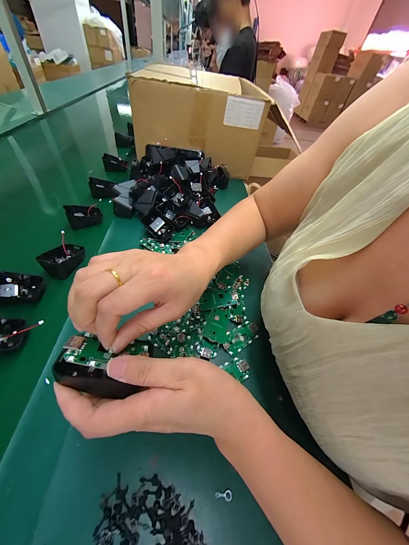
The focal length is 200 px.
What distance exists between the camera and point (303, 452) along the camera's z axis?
0.532ft

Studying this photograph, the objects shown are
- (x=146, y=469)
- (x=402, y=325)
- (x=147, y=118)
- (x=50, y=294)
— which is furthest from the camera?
(x=147, y=118)

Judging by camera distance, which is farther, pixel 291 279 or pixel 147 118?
pixel 147 118

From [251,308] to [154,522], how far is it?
0.25m

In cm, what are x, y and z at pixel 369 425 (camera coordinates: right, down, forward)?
(10.7, 9.9, 13.0)

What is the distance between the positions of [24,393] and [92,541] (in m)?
0.15

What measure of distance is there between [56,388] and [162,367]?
0.08 metres

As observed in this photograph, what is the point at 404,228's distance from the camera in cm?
12.9

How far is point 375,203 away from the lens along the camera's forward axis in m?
0.15

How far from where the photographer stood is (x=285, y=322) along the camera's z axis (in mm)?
192

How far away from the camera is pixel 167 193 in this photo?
466 millimetres

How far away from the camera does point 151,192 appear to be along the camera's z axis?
0.43m

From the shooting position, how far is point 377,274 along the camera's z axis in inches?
5.62

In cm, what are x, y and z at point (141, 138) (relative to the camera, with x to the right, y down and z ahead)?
(-17.3, -37.0, 55.7)

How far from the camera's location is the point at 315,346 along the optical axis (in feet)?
0.54

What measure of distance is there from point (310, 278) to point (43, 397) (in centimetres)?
31.4

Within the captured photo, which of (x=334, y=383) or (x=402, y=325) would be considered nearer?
(x=402, y=325)

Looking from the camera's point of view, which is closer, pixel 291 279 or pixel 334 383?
pixel 334 383

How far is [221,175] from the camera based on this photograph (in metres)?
0.61

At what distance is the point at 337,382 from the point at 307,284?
0.275 ft

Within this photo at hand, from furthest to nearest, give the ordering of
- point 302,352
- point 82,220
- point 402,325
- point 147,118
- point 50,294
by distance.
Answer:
1. point 147,118
2. point 82,220
3. point 50,294
4. point 302,352
5. point 402,325

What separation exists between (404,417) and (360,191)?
15.1 centimetres

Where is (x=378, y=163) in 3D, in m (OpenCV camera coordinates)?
(0.133, -0.083, 0.153)
